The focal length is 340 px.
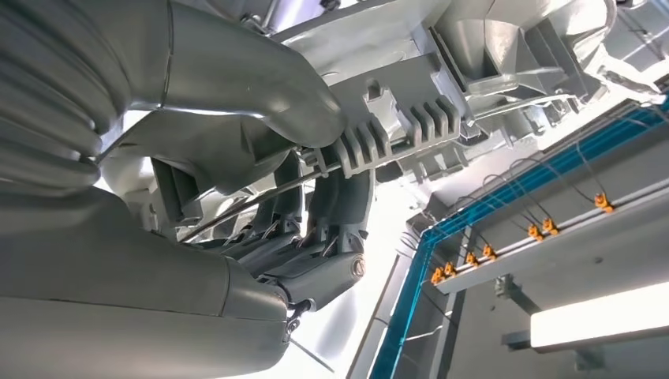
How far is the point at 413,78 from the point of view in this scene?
0.419 ft

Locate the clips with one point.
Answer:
[450, 269]
